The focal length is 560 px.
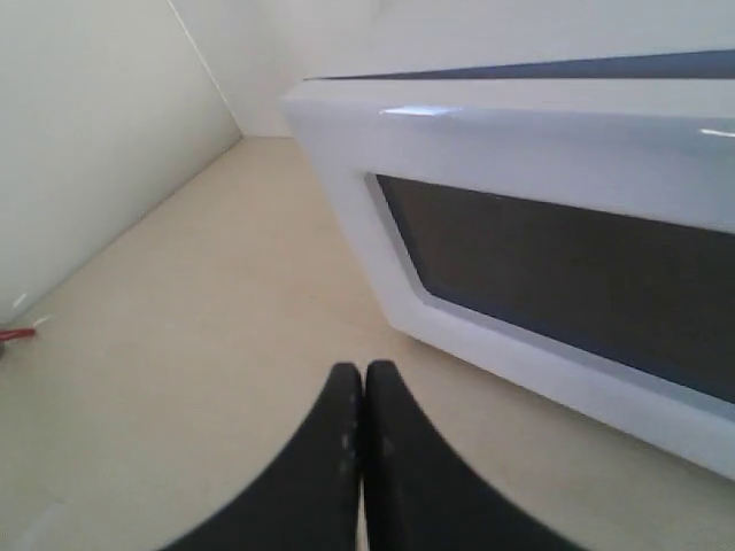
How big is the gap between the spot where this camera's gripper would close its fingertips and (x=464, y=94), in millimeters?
206

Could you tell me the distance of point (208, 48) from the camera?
0.96 metres

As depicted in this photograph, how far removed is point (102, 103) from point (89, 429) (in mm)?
517

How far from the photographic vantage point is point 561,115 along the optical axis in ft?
0.78

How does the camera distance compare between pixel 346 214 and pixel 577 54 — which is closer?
pixel 577 54

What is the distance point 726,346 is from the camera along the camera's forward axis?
282 millimetres

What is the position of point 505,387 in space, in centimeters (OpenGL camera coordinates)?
(11.2, -10.9, -45.4)

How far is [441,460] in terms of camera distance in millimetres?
80

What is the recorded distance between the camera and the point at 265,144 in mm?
1059

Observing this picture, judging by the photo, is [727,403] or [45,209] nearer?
[727,403]

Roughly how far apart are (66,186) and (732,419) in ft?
2.90

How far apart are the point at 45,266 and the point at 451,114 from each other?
797 millimetres

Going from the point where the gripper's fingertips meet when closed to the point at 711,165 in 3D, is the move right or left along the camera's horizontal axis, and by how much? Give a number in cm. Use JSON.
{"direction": "right", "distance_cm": 12.6}

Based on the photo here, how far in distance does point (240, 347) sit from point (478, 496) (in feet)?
1.85

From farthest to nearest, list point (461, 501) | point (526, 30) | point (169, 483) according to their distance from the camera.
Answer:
point (169, 483), point (526, 30), point (461, 501)

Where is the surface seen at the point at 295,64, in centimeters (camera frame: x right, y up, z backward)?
(-10.6, 28.3, -86.1)

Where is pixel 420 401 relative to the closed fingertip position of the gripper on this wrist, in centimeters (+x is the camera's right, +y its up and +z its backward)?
(4.7, -9.3, -35.3)

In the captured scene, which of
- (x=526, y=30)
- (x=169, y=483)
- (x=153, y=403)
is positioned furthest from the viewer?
(x=153, y=403)

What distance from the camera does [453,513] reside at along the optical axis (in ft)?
0.22

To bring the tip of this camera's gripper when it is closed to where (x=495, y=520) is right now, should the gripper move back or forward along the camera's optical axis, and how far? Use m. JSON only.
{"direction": "back", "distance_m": 0.055}

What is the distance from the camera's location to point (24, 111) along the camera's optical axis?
0.80 meters

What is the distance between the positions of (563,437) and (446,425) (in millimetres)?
88

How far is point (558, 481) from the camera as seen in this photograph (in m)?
0.38

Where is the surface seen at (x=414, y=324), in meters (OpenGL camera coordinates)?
(0.040, -0.060, -0.462)

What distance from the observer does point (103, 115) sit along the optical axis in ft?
2.91

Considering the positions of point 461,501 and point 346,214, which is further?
point 346,214

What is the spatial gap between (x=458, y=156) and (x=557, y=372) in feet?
0.56
